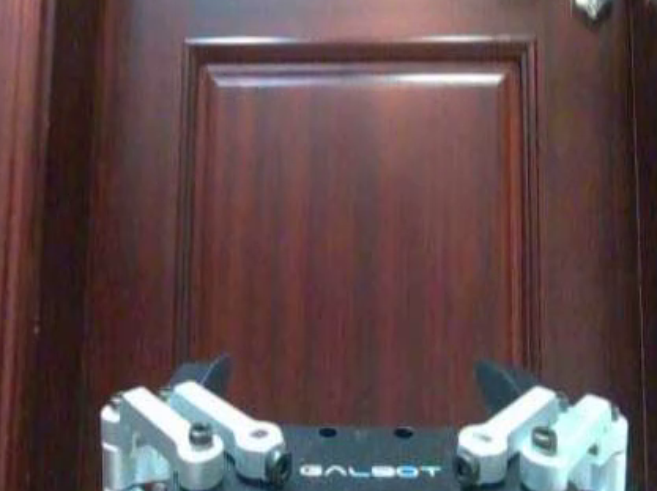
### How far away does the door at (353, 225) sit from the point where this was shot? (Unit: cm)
61.4 cm from the camera.

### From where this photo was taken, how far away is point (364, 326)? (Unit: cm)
Its depth is about 60.9 cm.

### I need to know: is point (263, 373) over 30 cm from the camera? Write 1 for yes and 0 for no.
1

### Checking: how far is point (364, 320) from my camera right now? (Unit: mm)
That's 609 mm.

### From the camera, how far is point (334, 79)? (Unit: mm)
The depth is 622 mm.

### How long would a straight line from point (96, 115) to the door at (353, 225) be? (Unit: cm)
33.7 cm or so.

